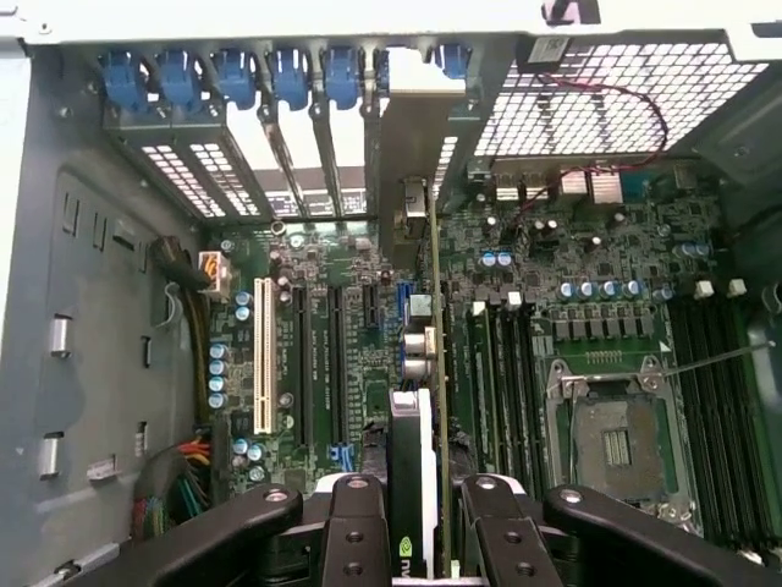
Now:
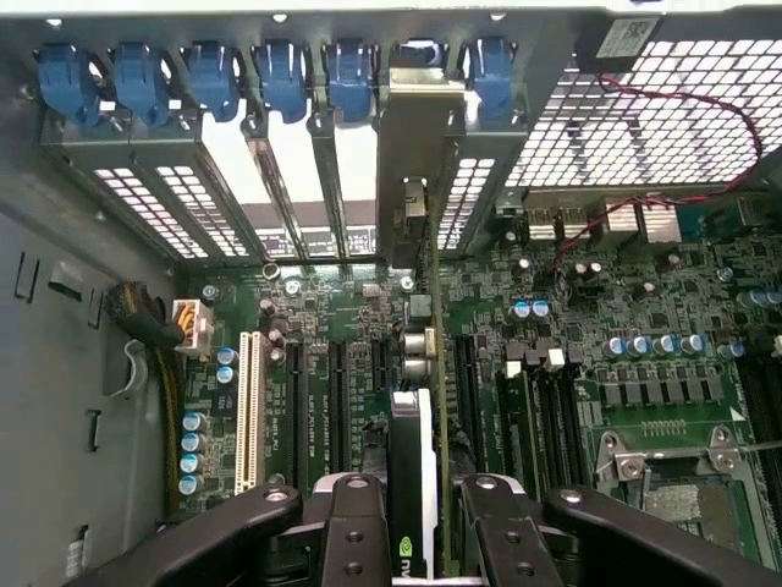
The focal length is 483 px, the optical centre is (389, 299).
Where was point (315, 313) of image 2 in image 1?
[316, 263]
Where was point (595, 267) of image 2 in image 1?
[552, 224]
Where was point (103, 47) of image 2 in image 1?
[150, 52]
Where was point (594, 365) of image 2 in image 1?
[549, 306]
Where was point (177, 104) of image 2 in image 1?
[207, 95]
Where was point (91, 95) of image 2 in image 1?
[141, 90]
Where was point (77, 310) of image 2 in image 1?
[131, 258]
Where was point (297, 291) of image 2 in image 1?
[300, 245]
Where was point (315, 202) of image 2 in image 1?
[315, 168]
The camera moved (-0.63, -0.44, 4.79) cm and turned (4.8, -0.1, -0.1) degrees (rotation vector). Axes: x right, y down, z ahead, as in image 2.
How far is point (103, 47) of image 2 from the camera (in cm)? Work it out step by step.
In image 1: (150, 52)
Lens distortion: small
Without the rotation = (150, 52) rotated by (-4.8, 0.1, 0.1) degrees = (160, 101)
Shift in x = 160 - 103 = 57 px
Pixels from centre = 160 - 389 = -229 px
Depth = (focal length · move right - pixels from centre · move ahead) / shift = (483 · (-0.63) - (-229) · 4.79) / 57 = (-304.29 - (-1096.91)) / 57 = 792.62 / 57 = 13.9 cm
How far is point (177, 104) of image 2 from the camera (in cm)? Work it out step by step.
In image 1: (207, 95)
Lens distortion: small
Without the rotation = (207, 95) rotated by (-4.8, 0.1, 0.1) degrees = (214, 141)
Shift in x = 214 - 177 = 37 px
Pixels from centre = 214 - 389 = -175 px
Depth = (focal length · move right - pixels from centre · move ahead) / shift = (483 · (-0.63) - (-175) · 4.79) / 37 = (-304.29 - (-838.25)) / 37 = 533.96 / 37 = 14.4 cm
